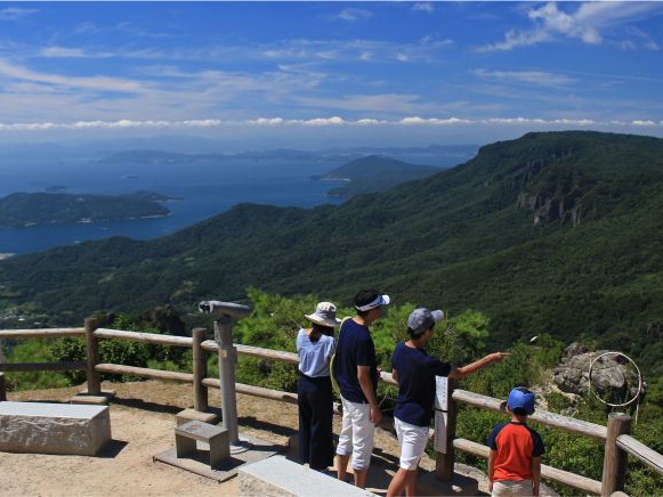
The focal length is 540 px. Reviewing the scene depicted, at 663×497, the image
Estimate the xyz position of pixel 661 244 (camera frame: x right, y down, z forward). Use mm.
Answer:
(44639, -520, 73866)

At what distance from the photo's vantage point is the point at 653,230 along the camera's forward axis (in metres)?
76.9

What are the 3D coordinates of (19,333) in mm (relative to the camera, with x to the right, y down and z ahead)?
(-3798, 1038, 6486)

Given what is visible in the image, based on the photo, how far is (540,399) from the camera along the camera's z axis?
11057 mm

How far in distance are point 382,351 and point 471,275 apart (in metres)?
69.7

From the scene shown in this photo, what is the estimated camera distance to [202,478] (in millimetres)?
4754

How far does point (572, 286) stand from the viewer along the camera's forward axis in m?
69.7

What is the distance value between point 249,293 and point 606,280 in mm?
67567

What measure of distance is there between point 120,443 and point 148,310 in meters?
27.4

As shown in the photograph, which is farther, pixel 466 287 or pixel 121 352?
pixel 466 287

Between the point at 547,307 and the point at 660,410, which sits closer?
the point at 660,410

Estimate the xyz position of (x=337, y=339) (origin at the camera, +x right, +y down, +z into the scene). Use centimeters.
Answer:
(5, 75, 446)

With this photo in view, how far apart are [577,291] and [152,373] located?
62444mm

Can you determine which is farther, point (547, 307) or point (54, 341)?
point (547, 307)

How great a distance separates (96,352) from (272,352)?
2.55m

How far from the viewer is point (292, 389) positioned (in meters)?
7.17

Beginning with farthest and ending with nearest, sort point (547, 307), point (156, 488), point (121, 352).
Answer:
1. point (547, 307)
2. point (121, 352)
3. point (156, 488)

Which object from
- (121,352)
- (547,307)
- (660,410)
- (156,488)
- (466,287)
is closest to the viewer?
(156,488)

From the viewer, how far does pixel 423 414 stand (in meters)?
3.83

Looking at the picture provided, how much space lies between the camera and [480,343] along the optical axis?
33.3ft

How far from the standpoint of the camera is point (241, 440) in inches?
214

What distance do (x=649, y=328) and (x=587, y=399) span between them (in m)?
41.0

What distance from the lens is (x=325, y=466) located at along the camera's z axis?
4546 mm
